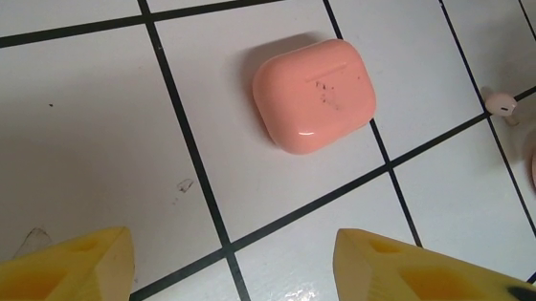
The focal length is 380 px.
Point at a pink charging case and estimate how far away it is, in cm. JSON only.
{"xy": [313, 92], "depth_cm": 16.1}
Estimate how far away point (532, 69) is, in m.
0.281
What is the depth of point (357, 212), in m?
0.182
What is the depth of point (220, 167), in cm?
15.7
